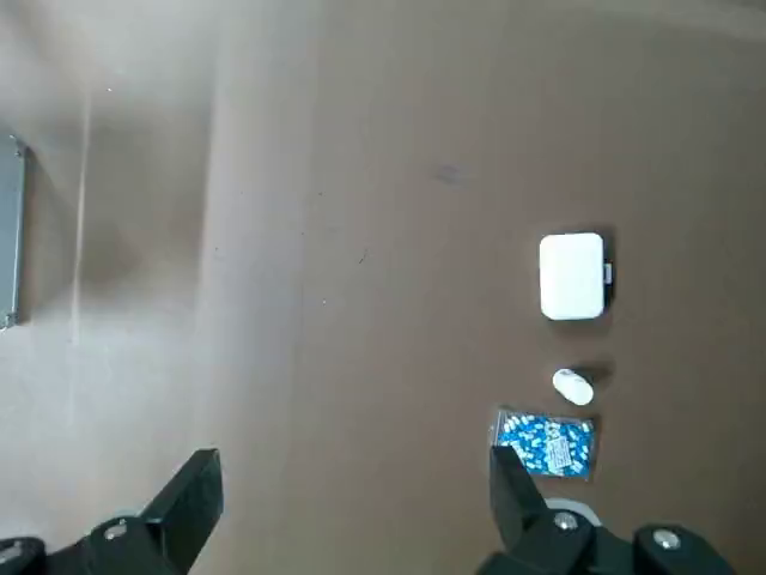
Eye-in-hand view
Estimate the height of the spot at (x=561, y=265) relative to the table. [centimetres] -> 2.1 cm
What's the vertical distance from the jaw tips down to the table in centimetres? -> 46.2 cm
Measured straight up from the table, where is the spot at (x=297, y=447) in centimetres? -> 0.0 cm
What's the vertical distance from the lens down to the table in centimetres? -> 61.1 cm
